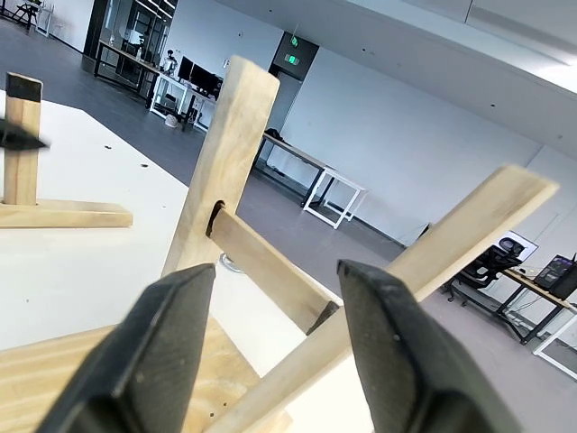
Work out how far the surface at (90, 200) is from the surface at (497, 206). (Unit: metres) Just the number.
0.429
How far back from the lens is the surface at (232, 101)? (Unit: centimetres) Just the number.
13.8
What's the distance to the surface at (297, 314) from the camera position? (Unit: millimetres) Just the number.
150
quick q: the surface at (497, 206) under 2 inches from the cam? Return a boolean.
false
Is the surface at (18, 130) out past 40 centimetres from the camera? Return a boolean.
false
